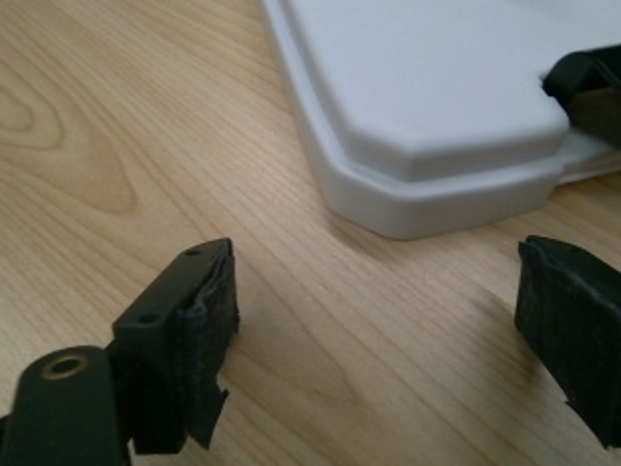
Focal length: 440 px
1. What's the depth to point x=145, y=17?
Options: 0.170 m | 0.097 m
0.170 m
2. Please tell me the depth of point x=298, y=61 as seen from the camera.
Options: 0.124 m | 0.080 m
0.124 m
3. For this image, is point x=13, y=149 less than 0.2 m away from the camera?
Options: No | Yes
Yes
4. Please report the distance between the lens and point x=569, y=416.
Options: 0.182 m | 0.092 m
0.092 m
5. How far does point x=445, y=51 lie from the point of view of this shot?
Options: 0.111 m | 0.051 m
0.111 m
